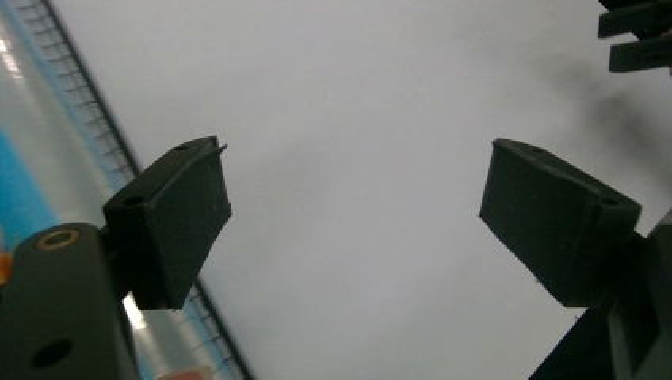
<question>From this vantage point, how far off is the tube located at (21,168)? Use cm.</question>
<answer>Approximately 18.5 centimetres.</answer>
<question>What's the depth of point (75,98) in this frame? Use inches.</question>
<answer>Approximately 8.6 inches.</answer>
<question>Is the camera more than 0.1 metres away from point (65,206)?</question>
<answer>Yes.</answer>
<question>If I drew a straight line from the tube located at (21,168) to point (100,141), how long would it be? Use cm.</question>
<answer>Approximately 4.1 centimetres.</answer>
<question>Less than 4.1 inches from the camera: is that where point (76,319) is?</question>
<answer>Yes.</answer>
